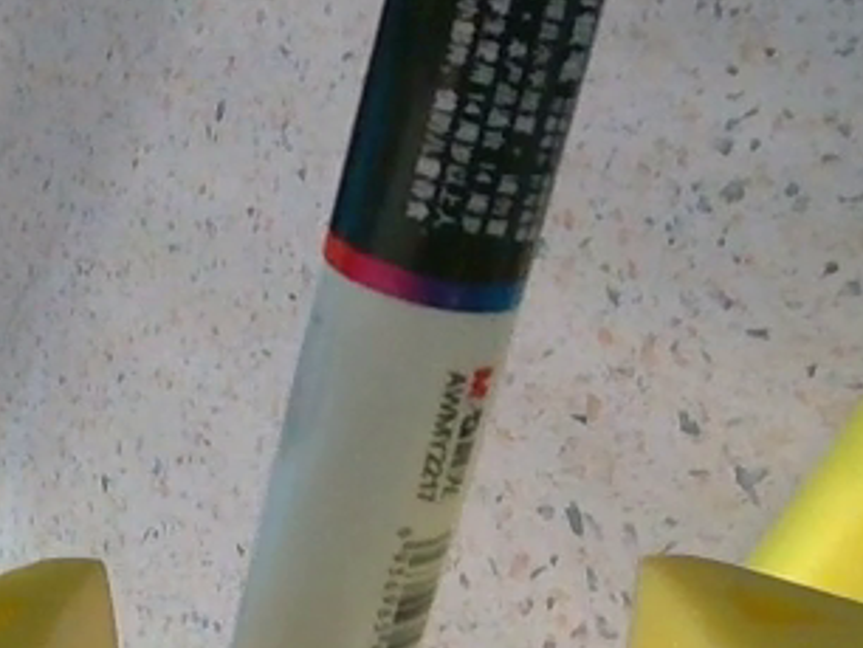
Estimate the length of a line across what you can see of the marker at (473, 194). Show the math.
Actual size ≈ 1.5 cm
Edge pixels: (348, 160), (543, 214)
Size in the image = √((543 − 348)² + (214 − 160)²) = 202 px
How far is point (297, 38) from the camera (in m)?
0.251
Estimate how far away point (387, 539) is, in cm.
8.7
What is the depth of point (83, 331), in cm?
31.3
